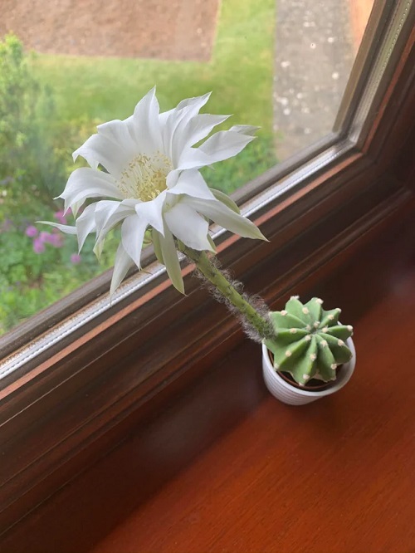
What's the as-the-crow-flies distance from the green flower stem at [229, 291] to the white flower petal at [226, 217]?

77 millimeters

What's the as-the-crow-flies distance from the white ceramic pot at [298, 393] to the white cactus flower at [156, 183]?

248 millimeters

What's the as-the-crow-flies distance from point [259, 400] to point [80, 384]?

179 millimeters

What's the as-the-crow-flies distance from point [359, 393] to point [322, 114]?

261 millimeters

Find the depth of the white ceramic pot.

704 millimeters

